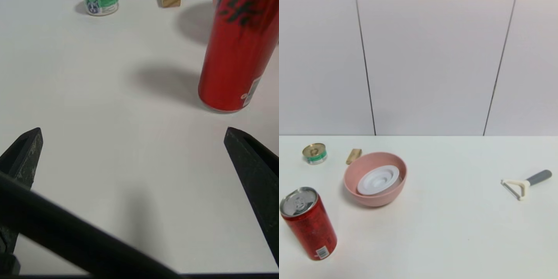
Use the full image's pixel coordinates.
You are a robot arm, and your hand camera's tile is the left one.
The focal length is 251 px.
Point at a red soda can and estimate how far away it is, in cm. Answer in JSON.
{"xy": [233, 58], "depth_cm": 21.7}
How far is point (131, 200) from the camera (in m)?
0.212
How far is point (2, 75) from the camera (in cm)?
35.3
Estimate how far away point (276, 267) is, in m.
0.169
